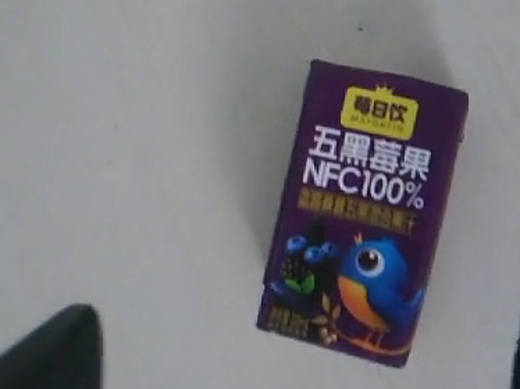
Q: Tell me if the dark purple carton at (378, 134) would slide into a 30 mm opening without touching the sides.
A: no
Q: Could you tell me how long the dark purple carton at (378, 134) is in the real world in mm? Number only.
A: 87
Q: Checking: how far is the dark purple carton at (378, 134) from my camera right now in mm? Number only.
A: 213
